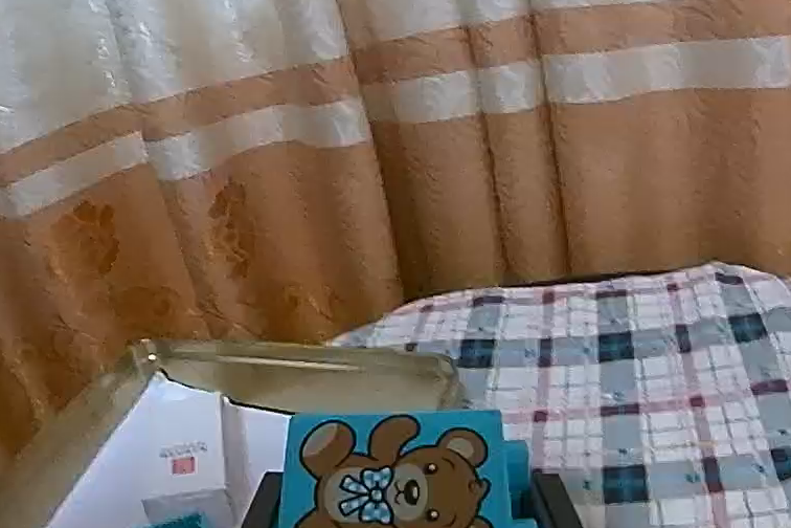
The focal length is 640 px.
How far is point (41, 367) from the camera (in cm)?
66.8
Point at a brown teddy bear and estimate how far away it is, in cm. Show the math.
Position in the image: (379, 498)
Edge pixels: (315, 498), (488, 483)
Span in the image = sqrt((488 - 315)**2 + (498 - 483)**2) = 174 px
Physical span ~ 2.8 cm
Depth = focal length * physical span / span in the image = 640 * 2.8 / 174 = 10.3 cm
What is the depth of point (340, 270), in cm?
53.8
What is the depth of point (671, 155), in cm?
41.7
